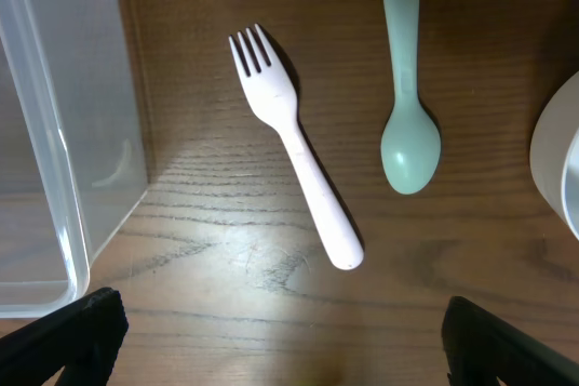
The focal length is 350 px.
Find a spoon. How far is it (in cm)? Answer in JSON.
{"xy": [409, 144], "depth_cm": 19.7}
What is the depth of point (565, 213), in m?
0.166
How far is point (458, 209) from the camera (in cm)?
22.0
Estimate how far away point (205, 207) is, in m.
0.224
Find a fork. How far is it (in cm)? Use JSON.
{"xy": [268, 88], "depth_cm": 18.6}
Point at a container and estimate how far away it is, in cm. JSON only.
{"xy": [16, 228], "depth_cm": 23.2}
